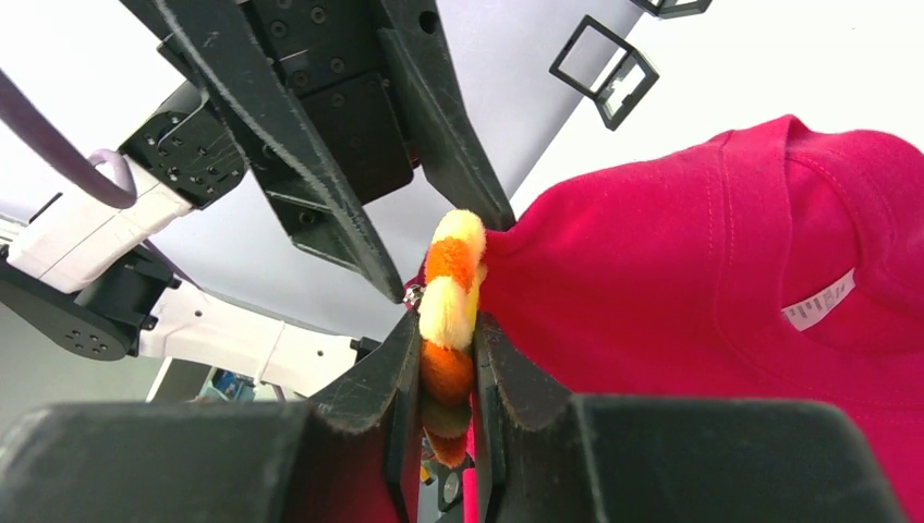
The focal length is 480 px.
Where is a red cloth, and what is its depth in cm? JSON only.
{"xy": [653, 264], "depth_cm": 16.4}
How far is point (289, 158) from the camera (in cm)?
14.7
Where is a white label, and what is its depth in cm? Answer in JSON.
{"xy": [806, 313], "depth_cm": 17.9}
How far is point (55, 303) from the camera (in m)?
0.377
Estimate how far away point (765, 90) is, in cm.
33.2
